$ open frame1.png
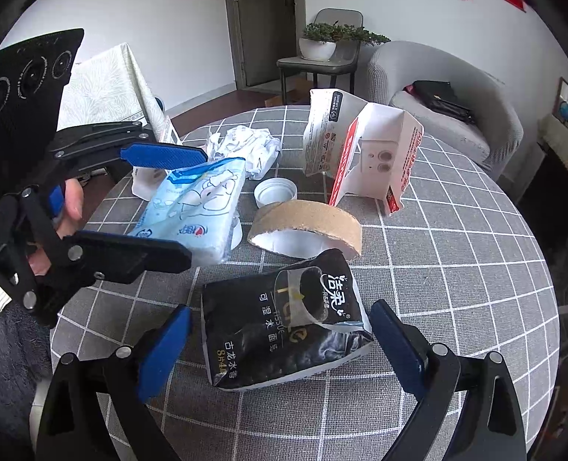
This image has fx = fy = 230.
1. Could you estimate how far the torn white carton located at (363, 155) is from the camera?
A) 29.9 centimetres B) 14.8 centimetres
B
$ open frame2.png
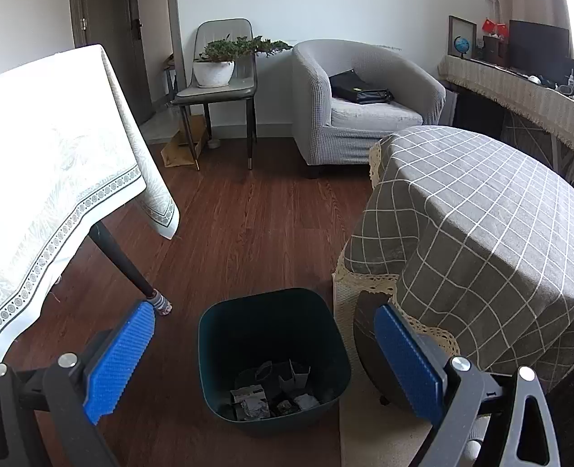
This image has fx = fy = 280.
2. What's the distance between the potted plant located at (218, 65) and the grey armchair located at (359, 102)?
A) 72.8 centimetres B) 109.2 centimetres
A
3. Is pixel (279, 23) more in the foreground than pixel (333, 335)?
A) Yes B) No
B
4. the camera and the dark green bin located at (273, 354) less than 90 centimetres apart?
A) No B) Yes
B
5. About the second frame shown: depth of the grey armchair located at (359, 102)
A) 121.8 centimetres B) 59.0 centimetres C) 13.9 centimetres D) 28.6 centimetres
A
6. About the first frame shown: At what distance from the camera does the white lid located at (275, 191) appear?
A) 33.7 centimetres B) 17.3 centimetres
B
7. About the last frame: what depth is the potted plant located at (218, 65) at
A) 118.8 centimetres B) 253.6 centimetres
A
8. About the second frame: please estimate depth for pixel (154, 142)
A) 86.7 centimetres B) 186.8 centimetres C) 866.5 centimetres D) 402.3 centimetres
B
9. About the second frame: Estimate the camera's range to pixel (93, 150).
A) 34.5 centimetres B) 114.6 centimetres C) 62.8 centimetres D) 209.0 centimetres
A
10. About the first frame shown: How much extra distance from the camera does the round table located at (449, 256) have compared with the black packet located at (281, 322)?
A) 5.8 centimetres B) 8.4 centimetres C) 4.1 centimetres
C
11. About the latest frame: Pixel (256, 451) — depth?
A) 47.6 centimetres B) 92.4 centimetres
A
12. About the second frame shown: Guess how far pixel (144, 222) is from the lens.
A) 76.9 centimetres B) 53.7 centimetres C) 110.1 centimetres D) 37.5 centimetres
C
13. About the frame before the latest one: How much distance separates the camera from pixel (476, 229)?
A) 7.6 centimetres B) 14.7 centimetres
B
